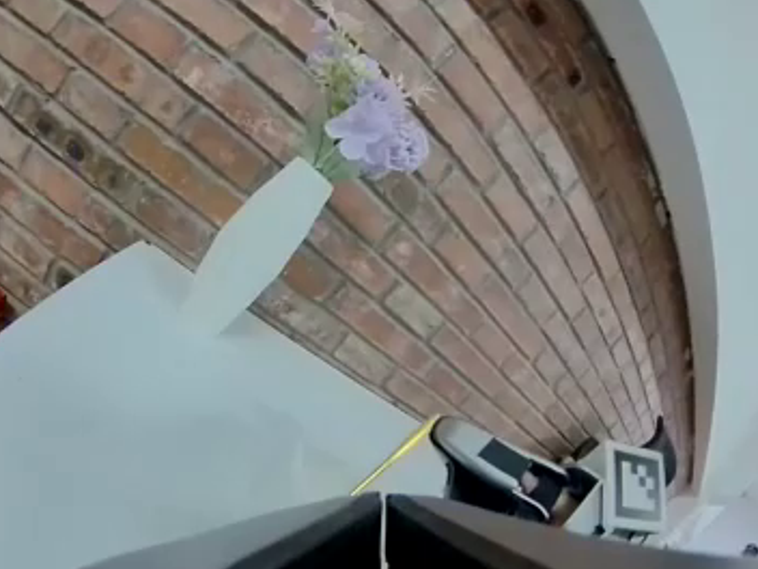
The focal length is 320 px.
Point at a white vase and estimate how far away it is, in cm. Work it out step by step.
Pixel: (261, 236)
Edge pixels: (227, 223), (280, 271)
Apparent size = sqrt((280 - 227)^2 + (271 - 223)^2) = 72 px
True size ≈ 7.4 cm
Depth = focal length * true size / apparent size = 320 * 7.4 / 72 = 32.9 cm
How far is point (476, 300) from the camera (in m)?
0.57
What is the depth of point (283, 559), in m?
0.06
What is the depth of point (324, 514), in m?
0.09
